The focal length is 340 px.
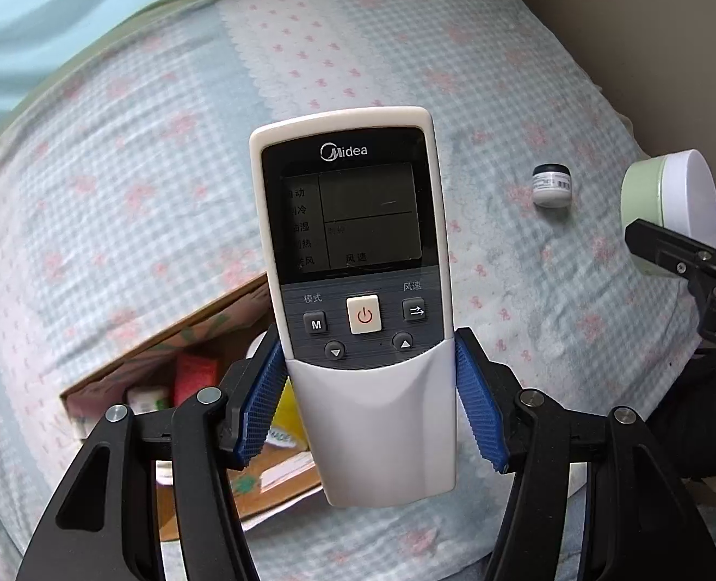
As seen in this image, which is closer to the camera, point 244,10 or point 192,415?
point 192,415

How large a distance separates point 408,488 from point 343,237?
0.342 ft

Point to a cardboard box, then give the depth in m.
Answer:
(193, 334), 0.279 m

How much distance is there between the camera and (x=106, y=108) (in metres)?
0.339

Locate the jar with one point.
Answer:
[666,209]

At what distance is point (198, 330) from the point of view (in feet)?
0.902

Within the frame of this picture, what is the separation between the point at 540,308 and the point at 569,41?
28.24 inches

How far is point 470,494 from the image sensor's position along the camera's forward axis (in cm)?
34.3

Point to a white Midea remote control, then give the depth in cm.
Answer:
(356, 263), 10.3 cm

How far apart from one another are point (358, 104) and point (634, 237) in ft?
1.181

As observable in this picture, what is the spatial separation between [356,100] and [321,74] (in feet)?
0.211

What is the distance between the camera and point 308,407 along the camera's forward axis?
0.368ft

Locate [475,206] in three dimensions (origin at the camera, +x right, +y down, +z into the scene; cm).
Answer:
(14.4, -10.2, 38.5)

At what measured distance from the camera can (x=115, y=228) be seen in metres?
0.335

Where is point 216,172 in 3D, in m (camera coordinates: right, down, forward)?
(-0.169, -0.135, 0.354)

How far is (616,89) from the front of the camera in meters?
0.507

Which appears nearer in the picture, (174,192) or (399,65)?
(174,192)

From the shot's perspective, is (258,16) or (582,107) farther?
(582,107)

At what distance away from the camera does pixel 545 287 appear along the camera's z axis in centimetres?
38.3

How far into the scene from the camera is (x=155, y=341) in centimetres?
24.9
